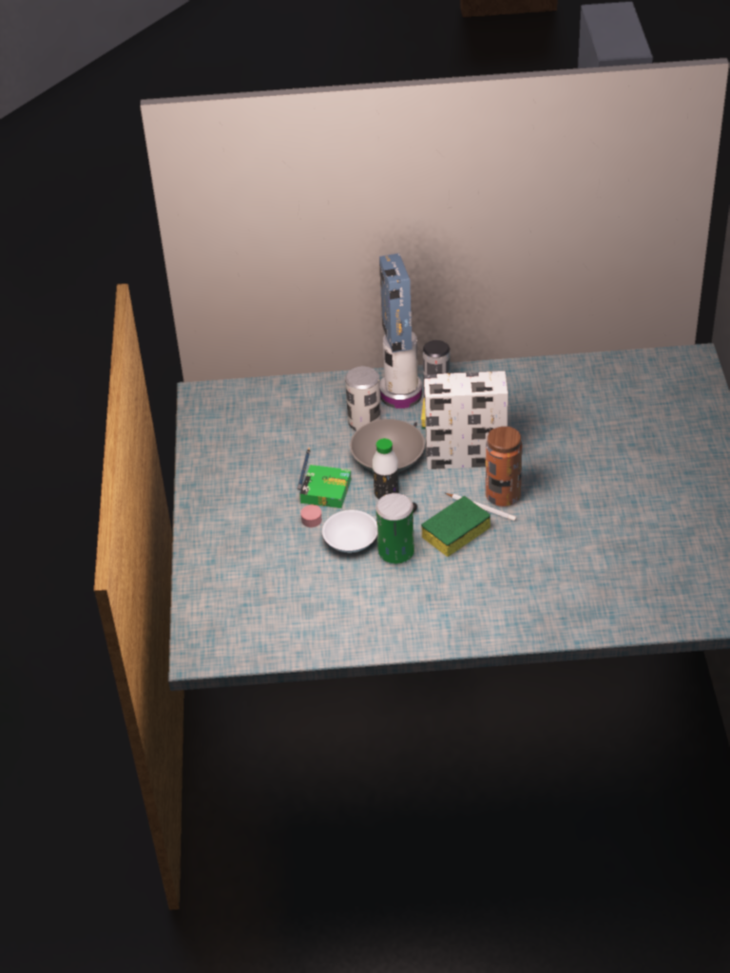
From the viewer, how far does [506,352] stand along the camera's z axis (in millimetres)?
3661

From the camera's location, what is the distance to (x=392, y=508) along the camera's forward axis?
2932 millimetres

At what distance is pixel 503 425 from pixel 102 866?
123.0cm

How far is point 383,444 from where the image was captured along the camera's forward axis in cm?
302.8

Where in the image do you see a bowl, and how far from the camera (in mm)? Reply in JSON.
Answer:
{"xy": [350, 530], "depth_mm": 3063}

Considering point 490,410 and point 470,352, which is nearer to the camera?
point 490,410

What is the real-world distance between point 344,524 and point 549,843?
33.03 inches

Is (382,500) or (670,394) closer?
(382,500)

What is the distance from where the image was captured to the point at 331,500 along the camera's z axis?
3101 mm

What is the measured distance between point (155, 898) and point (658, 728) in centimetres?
112.6

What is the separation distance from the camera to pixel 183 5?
5.983 meters

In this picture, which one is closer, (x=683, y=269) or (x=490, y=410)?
(x=490, y=410)

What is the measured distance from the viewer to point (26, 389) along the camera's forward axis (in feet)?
14.710

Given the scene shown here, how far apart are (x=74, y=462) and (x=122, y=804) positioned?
3.570 ft

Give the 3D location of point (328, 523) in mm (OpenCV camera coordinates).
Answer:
(-67, 67, 3049)

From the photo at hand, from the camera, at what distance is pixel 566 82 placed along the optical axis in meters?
3.198

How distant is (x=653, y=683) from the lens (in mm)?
3666

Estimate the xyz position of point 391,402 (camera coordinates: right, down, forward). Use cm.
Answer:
(5.2, -16.7, 329.4)

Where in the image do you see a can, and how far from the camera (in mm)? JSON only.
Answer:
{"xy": [362, 396], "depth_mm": 3189}
